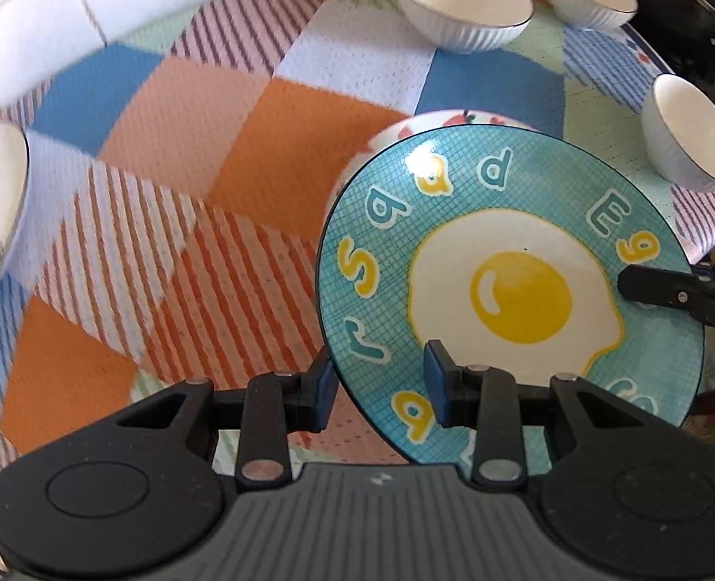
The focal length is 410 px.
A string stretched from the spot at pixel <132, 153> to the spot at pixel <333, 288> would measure 24.1 cm.
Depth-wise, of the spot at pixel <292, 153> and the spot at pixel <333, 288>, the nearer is the spot at pixel <333, 288>.
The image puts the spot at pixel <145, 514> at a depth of 4.7 cm.
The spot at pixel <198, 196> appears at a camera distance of 26.3 cm.
